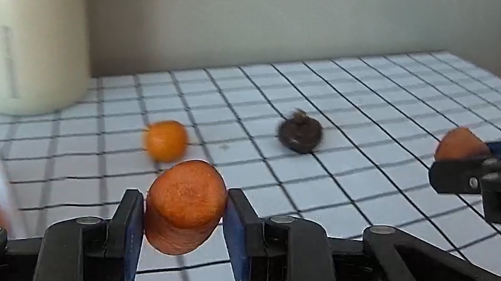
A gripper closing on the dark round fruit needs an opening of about 4 cm.
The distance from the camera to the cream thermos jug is 45 cm.
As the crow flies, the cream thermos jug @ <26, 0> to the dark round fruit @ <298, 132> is 30 cm.
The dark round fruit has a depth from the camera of 40 cm.
